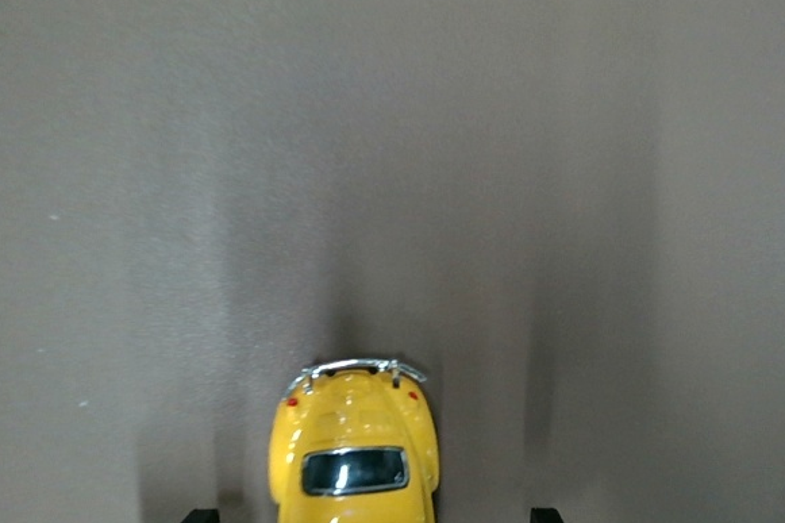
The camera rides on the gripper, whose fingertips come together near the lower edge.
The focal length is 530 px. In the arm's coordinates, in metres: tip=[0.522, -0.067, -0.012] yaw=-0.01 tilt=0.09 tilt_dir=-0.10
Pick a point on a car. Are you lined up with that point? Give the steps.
Car: at (356, 518)
Spot straight below the gripper: (376, 518)
Offset right in the picture ≈ -0.005 m
Offset up in the picture ≈ 0.019 m
Picture right, in the arm's axes = (cos(yaw), sin(yaw)) = (cos(-0.01), sin(-0.01)) = (1.000, -0.010)
Picture up, in the arm's axes = (-sin(yaw), cos(yaw)) = (0.010, 1.000)
Move = offset right × picture right + offset up × picture up = -0.005 × (1.000, -0.010) + 0.019 × (0.010, 1.000) = (-0.005, 0.019) m
Target = tip + move = (0.522, -0.067) + (-0.005, 0.019) = (0.517, -0.048) m
Distance to move = √((-0.005)² + 0.019²) = 0.01965 m
Lined up (within 0.02 m)? 0.01965 < 0.02, so yes
